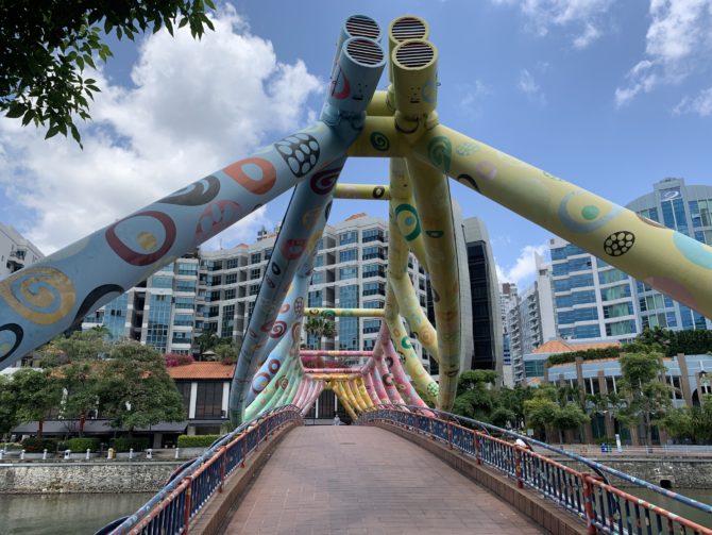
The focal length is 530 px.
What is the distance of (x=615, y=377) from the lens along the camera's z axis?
155 ft

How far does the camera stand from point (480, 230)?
6950cm

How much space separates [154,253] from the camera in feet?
18.4

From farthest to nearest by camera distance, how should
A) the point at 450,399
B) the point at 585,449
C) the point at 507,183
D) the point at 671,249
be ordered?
the point at 585,449, the point at 450,399, the point at 507,183, the point at 671,249

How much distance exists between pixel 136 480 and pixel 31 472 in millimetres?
5517

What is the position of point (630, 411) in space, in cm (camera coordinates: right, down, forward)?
(1859, 971, 3572)

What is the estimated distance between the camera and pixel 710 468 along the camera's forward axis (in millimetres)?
27875

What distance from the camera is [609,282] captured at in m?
66.2

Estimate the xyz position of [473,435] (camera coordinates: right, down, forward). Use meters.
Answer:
(2.14, 3.06, 9.63)

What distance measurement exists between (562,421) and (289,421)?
24056 mm

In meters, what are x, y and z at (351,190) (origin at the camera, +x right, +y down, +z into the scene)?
(-0.14, -2.29, 15.77)

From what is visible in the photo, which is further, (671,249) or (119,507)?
(119,507)

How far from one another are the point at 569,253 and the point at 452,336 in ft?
206

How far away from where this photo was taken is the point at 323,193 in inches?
390

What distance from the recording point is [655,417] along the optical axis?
37719 millimetres

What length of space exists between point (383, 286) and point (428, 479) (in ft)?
176

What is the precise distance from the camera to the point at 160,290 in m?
63.9

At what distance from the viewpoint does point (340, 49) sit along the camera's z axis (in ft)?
26.7

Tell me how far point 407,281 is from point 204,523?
1280 centimetres

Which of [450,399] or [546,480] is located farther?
[450,399]

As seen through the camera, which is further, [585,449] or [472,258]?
[472,258]

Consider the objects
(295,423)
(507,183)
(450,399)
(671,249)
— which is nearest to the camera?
(671,249)

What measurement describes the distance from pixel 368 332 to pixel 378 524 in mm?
54215
